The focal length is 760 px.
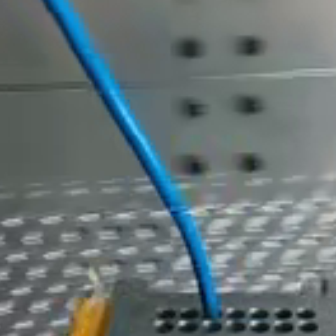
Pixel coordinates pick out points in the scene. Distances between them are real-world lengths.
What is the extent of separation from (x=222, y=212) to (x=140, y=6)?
0.115m

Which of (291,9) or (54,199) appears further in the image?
(54,199)

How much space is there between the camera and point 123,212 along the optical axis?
414 millimetres

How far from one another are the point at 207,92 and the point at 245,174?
0.156ft

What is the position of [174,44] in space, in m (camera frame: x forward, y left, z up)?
(0.391, -0.003, 0.062)

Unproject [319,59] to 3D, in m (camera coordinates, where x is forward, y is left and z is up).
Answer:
(0.389, -0.077, 0.055)

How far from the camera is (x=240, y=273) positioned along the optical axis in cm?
42.0

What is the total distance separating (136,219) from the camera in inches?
16.32

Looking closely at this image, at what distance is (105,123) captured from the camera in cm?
40.3

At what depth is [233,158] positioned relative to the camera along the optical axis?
40.4 cm

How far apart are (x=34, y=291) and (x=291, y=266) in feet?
0.469

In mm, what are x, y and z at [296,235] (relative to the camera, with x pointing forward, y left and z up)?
(413, -70, -37)

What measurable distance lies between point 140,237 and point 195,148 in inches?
2.27

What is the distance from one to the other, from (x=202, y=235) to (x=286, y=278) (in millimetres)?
53

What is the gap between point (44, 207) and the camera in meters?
0.415

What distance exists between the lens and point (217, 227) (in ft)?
1.357

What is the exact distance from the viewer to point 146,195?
16.18 inches

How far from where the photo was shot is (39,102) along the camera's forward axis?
15.81 inches

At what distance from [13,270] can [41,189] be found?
0.163 feet
